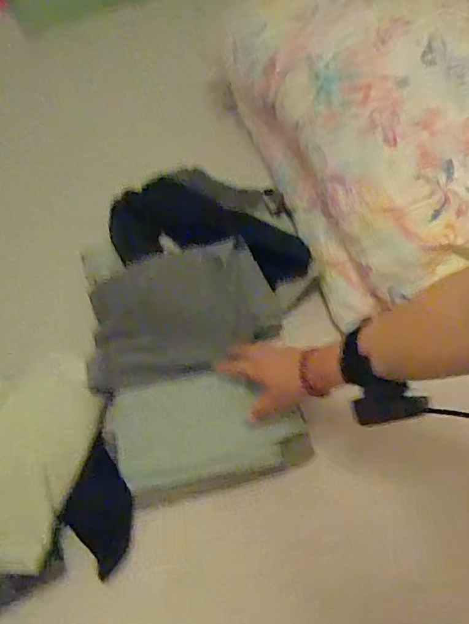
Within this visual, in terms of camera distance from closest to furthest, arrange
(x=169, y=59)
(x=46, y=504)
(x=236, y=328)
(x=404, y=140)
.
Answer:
(x=46, y=504) < (x=404, y=140) < (x=236, y=328) < (x=169, y=59)

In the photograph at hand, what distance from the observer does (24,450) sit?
0.57 m

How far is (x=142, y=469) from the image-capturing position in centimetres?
58.0

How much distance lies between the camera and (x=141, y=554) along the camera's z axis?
0.56 meters

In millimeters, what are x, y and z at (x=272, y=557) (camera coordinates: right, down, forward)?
(47, 304, 571)

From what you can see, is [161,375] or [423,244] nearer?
[423,244]

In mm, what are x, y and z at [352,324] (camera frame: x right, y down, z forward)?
(173, 18, 675)

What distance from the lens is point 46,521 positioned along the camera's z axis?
0.53 metres

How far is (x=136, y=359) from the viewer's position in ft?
2.13

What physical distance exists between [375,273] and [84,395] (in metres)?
0.42

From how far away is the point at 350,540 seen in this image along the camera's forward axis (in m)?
0.57

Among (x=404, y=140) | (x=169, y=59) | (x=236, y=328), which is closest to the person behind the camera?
(x=404, y=140)

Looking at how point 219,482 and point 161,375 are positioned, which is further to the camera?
point 161,375

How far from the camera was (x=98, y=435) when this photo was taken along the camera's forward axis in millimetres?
603

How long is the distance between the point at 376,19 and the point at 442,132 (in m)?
0.22

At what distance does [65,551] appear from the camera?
0.54 meters

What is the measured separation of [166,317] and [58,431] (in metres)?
0.21

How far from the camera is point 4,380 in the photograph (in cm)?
62.2

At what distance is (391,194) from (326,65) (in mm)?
229

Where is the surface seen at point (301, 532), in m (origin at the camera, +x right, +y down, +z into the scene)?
(0.083, 0.275, 0.574)

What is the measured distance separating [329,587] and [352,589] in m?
0.03

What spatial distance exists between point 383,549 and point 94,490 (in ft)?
1.18
